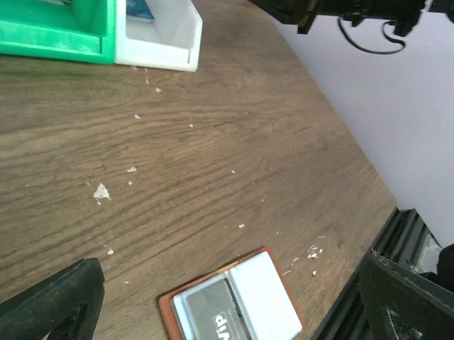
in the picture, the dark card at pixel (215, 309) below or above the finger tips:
below
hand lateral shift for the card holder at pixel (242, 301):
1.2 cm right
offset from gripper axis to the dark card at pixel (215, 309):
1.5 cm left and 16.2 cm down
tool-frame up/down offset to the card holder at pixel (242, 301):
17.2 cm down
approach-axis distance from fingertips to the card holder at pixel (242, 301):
13.4 cm
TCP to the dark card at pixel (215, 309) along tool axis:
11.5 cm
